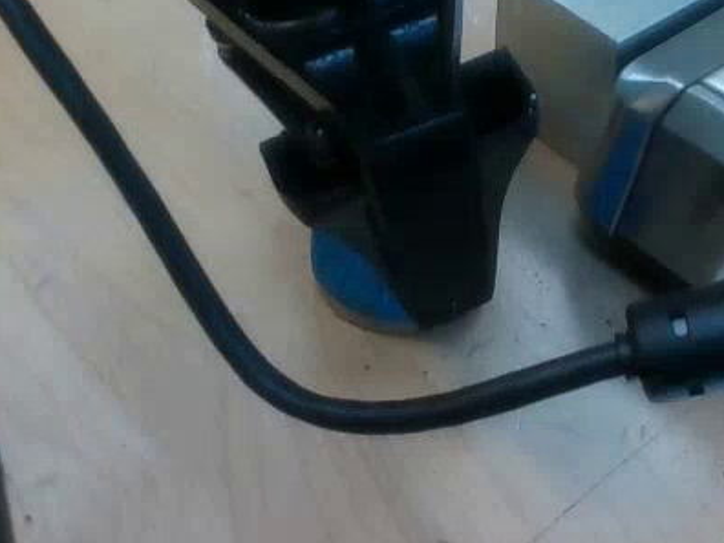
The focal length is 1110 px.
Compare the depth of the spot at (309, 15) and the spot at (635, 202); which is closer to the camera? the spot at (309, 15)
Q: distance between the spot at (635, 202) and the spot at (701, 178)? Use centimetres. approx. 2.4 cm
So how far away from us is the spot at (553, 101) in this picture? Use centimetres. approx. 34.7 cm
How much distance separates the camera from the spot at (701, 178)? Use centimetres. approx. 27.9 cm
